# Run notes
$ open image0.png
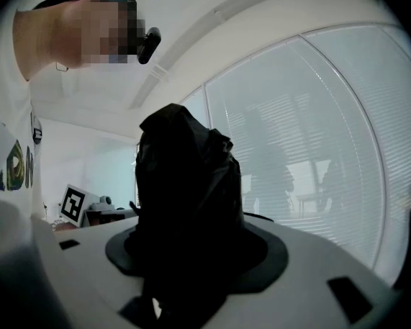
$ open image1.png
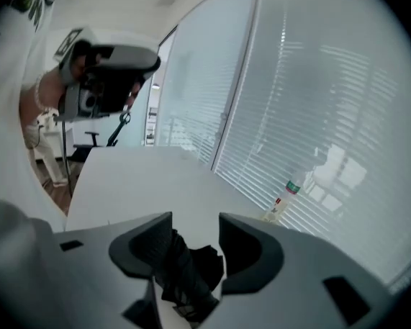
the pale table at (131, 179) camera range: 0.38 metres
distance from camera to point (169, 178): 0.46 metres
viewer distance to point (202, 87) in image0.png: 1.08 metres
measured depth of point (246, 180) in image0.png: 0.72 metres
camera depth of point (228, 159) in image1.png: 0.55 metres
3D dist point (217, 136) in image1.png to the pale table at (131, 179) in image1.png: 0.45 metres
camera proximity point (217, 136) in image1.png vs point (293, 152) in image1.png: point (293, 152) in image1.png
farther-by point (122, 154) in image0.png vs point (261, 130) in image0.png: 1.58 metres
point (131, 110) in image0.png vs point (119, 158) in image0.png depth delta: 0.36 metres
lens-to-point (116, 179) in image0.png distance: 2.02 metres
